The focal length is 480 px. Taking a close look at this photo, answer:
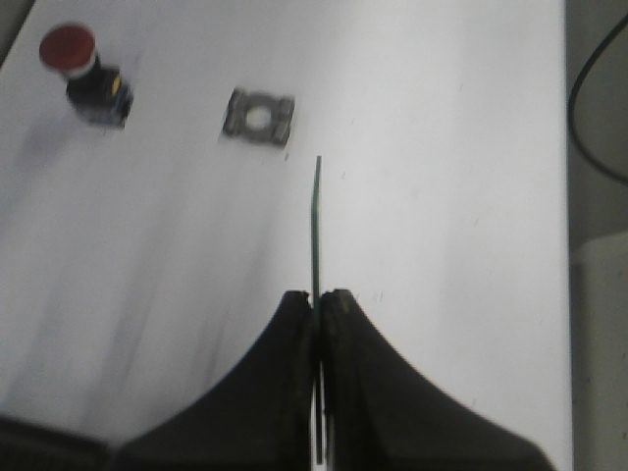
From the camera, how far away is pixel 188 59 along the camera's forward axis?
0.43 metres

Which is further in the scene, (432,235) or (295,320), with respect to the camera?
(432,235)

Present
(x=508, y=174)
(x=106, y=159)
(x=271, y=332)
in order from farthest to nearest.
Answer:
(x=106, y=159) → (x=508, y=174) → (x=271, y=332)

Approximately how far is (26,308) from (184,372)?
12.7 centimetres

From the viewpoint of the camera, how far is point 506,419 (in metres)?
0.30

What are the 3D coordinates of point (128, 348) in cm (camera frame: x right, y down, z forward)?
(-12.8, 9.2, 33.1)

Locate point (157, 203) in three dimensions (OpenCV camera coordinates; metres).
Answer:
(-0.122, -0.008, 0.375)

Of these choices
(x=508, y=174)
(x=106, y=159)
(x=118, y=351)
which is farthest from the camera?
(x=106, y=159)

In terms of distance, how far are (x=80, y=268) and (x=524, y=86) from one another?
37.5cm

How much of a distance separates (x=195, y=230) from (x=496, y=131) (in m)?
0.25

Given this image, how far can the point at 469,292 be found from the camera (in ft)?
1.09

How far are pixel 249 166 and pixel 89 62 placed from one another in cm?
13.4

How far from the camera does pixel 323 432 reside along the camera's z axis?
118mm

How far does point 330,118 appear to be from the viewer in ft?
1.30

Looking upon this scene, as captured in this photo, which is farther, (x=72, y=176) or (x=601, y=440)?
(x=72, y=176)

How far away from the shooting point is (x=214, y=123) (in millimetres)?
402

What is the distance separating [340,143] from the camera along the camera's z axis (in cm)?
38.7

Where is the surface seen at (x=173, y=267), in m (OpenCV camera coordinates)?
(-0.104, 0.039, 0.353)

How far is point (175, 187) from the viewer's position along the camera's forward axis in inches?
14.93

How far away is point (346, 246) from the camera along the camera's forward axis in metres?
0.35

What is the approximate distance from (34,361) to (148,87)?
0.764 feet

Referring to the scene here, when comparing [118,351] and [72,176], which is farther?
[72,176]

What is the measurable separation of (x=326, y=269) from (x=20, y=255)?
229mm
